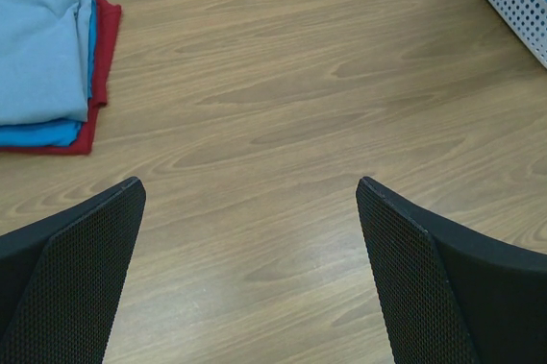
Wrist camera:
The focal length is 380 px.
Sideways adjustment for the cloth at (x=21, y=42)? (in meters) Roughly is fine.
0.28 meters left

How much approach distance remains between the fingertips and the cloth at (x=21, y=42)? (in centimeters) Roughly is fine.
28 centimeters

